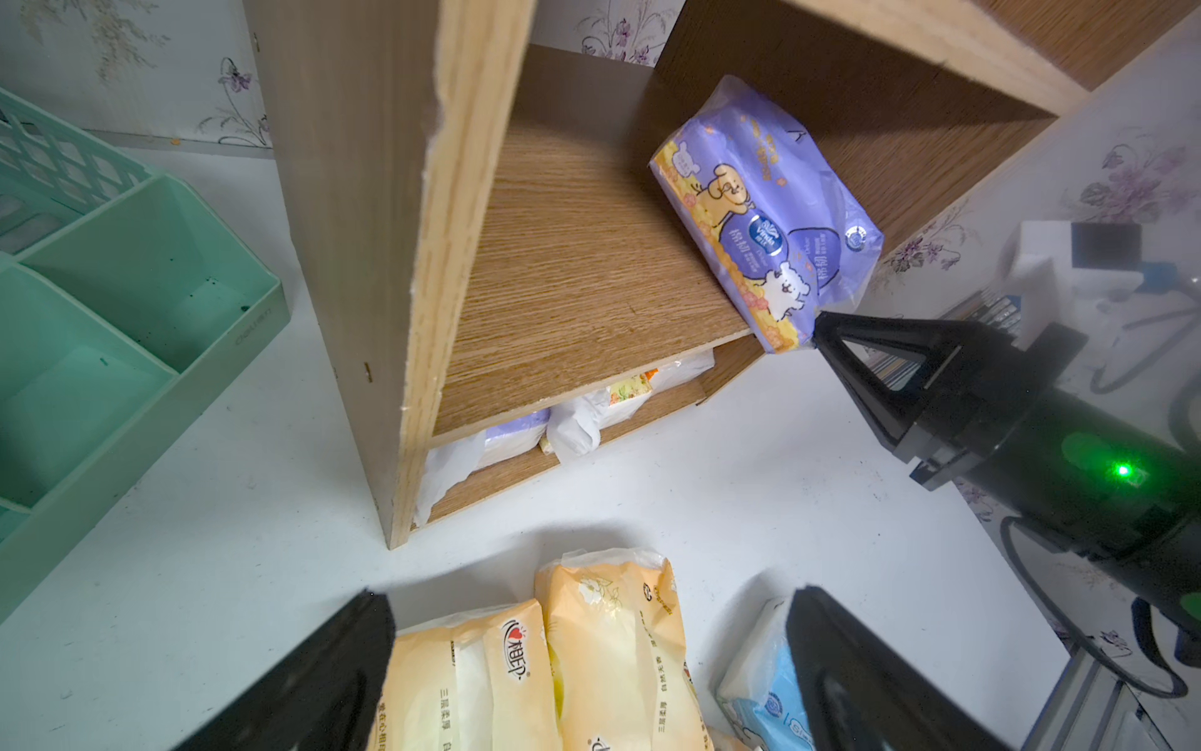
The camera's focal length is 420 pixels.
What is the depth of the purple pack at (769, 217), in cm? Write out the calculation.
Actual size ≈ 13.5 cm
Edges: (695, 116), (832, 303)
Apparent size = √((832 − 695)² + (303 − 116)²) = 232 px
Depth = focal length × actual size / apparent size = 420 × 13.5 / 232 = 24.4 cm
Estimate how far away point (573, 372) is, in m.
0.19
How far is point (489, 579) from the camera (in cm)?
29.9
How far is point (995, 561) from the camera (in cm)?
53.7
